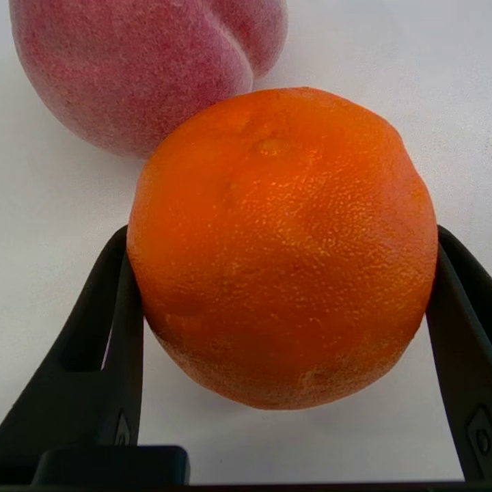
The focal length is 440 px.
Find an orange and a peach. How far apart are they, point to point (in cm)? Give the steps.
Orange: pixel (281, 249), depth: about 7.8 cm
Peach: pixel (143, 65), depth: about 9.6 cm
Gap in the image plane: about 5.0 cm
Depth gap = 9.6 - 7.8 = 1.8 cm
Straight-line distance = sqrt(gap in the image plane^2 + depth gap^2) = sqrt(5.0^2 + 1.8^2) = 5.3 cm
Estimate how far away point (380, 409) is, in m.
0.149
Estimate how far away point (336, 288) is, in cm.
8.0
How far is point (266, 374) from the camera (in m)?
0.087
